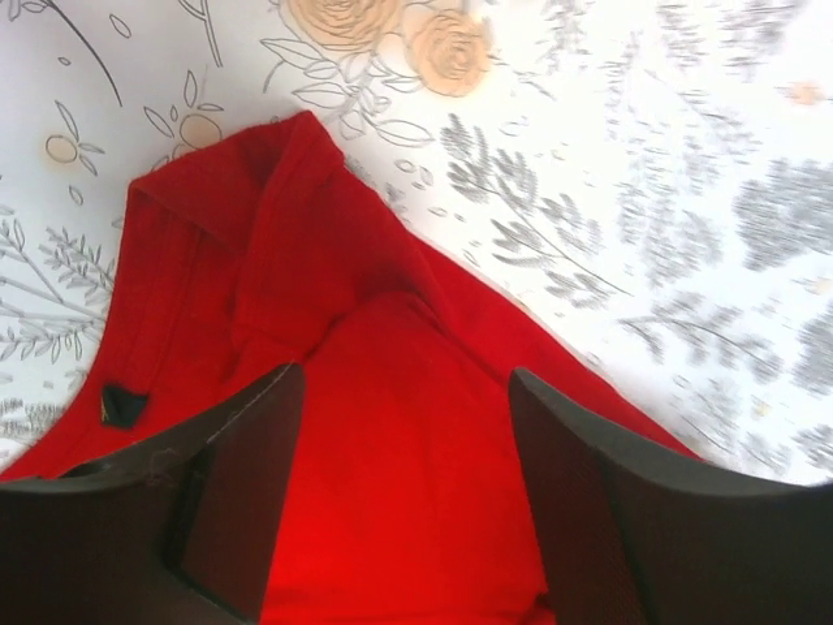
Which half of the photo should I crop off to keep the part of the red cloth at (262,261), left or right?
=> right
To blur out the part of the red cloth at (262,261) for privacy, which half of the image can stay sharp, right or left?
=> right
